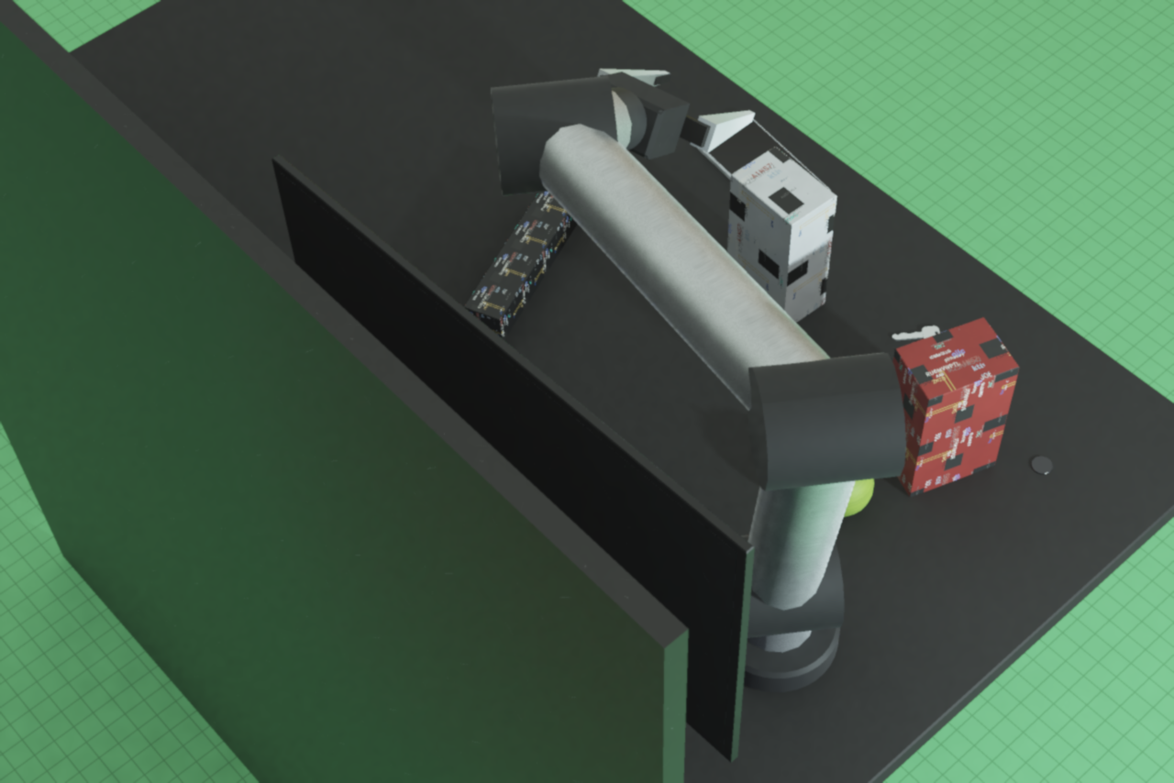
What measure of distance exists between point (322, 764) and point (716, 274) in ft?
3.395

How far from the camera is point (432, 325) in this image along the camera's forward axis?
59.77 inches

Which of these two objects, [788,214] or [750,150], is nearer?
[788,214]

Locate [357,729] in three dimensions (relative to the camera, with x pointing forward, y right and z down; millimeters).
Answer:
(1995, -238, 351)

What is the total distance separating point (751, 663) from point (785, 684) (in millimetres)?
38

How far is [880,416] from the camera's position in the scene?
4.508ft

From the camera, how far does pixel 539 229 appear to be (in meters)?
2.099

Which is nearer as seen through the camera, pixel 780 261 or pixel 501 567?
pixel 501 567

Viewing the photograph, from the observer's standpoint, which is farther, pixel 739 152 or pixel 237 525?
pixel 739 152

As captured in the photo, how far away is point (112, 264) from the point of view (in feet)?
5.495

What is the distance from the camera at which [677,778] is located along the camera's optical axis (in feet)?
4.350

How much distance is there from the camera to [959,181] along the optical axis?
11.102ft

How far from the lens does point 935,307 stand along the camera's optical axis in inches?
81.52

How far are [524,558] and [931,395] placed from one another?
25.63 inches

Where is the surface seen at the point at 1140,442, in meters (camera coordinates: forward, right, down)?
(1.959, 0.564, 0.052)

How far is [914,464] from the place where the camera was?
1883 mm

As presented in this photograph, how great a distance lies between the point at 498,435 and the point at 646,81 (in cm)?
47.1
